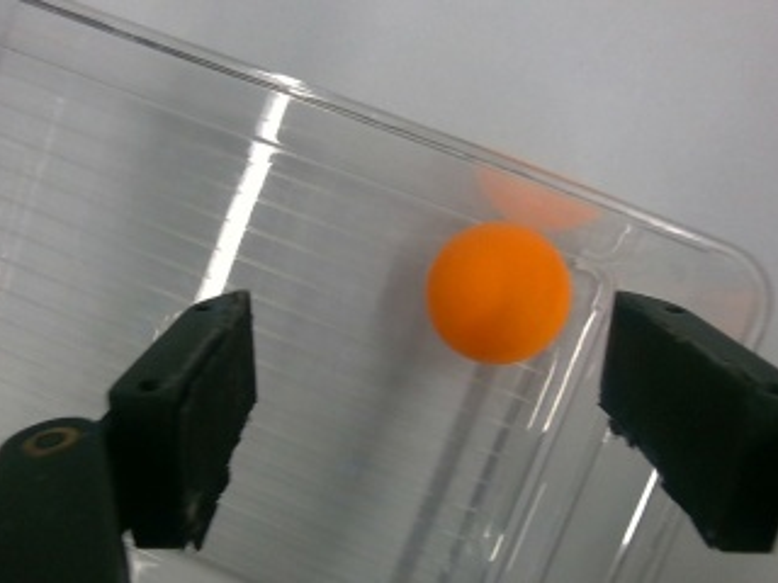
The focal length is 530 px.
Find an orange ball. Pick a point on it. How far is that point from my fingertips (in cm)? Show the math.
Where the fingertips would meet: at (429, 326), depth ≈ 11.4 cm
Orange ball: at (499, 275), depth ≈ 14.3 cm
Forward = object depth − fingertip depth = 14.3 − 11.4 = 2.9 cm
Right of the fingertips ≈ 2.2 cm
Down from the fingertips ≈ -1.2 cm
Total distance = √(forward² + right² + down²) = √(2.9² + 2.2² + (-1.2)²) = 3.8 cm
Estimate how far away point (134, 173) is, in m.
0.189
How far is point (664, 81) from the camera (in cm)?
17.2
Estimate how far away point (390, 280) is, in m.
0.183
